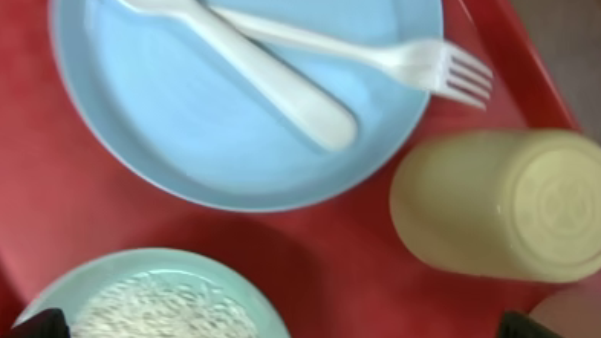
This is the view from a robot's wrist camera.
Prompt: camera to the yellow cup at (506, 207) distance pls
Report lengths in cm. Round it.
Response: It's roughly 18 cm from the lens.

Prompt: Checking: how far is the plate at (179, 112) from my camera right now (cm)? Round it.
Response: That's 24 cm.

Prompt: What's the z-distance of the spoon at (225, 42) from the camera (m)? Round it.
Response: 0.24 m, roughly.

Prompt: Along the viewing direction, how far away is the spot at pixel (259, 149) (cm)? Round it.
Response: I'd say 25 cm.

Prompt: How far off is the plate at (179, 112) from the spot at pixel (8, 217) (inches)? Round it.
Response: Close to 4 in.

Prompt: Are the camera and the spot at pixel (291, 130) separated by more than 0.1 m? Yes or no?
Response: Yes

